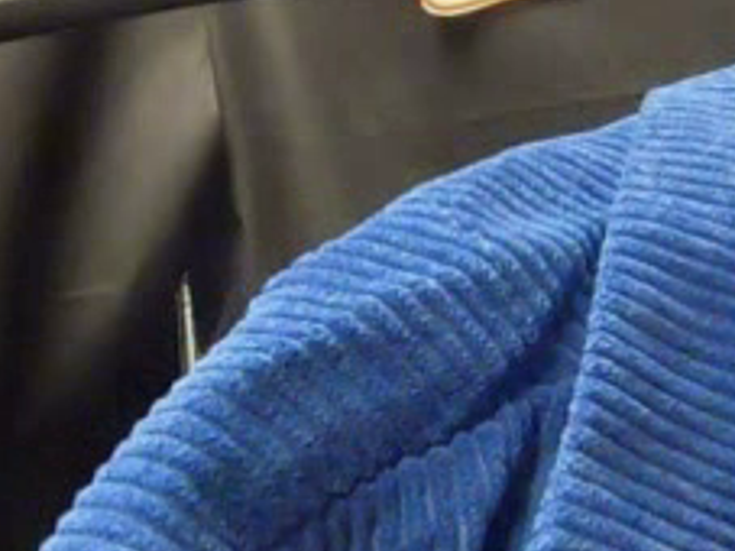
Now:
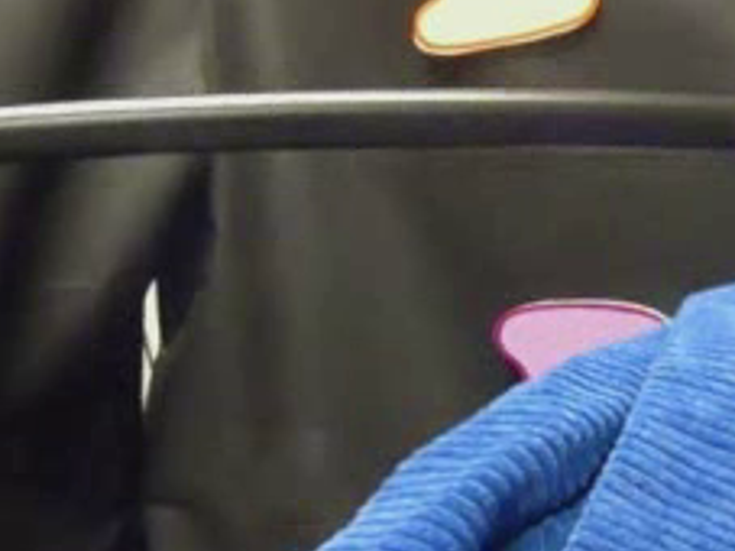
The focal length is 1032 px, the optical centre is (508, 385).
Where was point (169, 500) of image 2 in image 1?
hidden
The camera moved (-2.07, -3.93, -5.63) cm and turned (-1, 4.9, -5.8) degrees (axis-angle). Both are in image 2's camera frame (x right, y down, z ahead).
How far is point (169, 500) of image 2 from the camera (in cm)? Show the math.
In image 1: hidden, so can't triangulate
Depth by eye ≈ 87.6 cm
